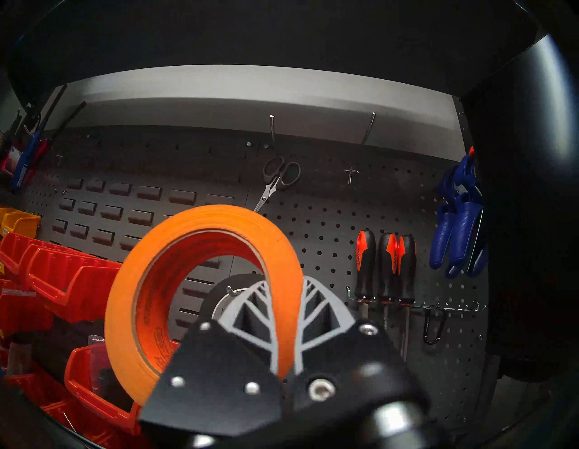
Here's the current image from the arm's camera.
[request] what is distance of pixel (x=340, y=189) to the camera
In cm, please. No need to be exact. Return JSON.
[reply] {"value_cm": 39}
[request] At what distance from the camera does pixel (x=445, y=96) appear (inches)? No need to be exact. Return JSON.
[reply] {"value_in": 23}
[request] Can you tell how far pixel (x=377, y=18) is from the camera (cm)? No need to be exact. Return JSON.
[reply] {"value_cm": 30}
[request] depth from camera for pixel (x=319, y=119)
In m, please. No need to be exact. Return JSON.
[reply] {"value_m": 0.57}
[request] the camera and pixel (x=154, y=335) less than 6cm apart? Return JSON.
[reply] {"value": false}
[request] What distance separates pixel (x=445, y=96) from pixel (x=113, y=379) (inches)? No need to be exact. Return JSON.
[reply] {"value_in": 39}
